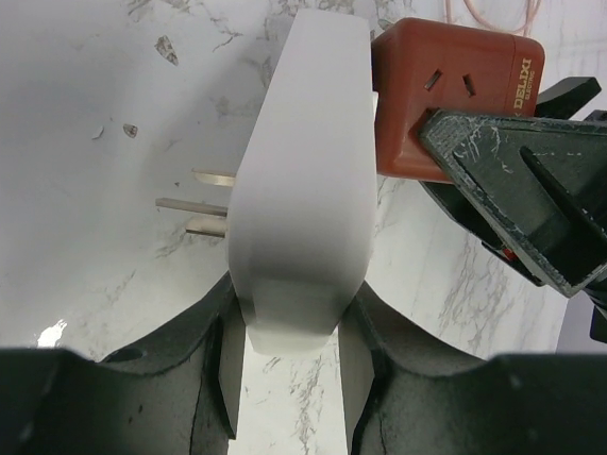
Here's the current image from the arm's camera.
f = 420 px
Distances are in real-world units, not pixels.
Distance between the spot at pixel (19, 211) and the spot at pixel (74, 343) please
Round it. Roughly 5cm.
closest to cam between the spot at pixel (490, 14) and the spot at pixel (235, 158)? The spot at pixel (235, 158).
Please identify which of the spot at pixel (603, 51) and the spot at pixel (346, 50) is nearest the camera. The spot at pixel (346, 50).
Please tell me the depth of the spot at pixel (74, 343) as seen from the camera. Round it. Roughly 15cm.
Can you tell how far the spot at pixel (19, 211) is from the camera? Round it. Roughly 13cm.
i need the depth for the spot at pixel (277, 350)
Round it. Roughly 15cm.
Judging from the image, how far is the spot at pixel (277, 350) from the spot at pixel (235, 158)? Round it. Roughly 9cm.
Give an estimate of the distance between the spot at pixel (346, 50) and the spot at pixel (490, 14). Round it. Roughly 26cm.
